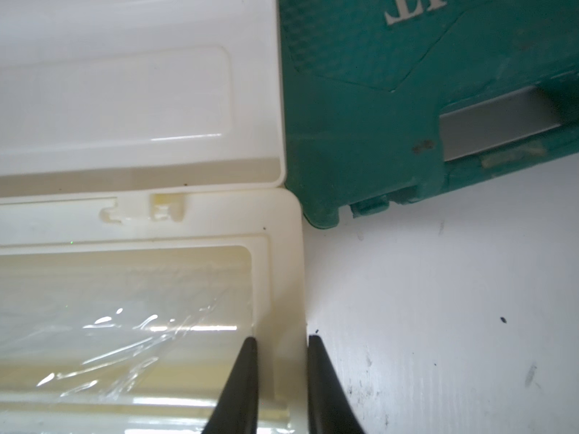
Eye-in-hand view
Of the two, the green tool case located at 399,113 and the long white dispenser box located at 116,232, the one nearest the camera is the long white dispenser box.
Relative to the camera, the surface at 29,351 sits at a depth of 10.7 cm.
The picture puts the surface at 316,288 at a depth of 17.1 cm.
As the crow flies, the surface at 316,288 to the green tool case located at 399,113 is 11.1 cm.
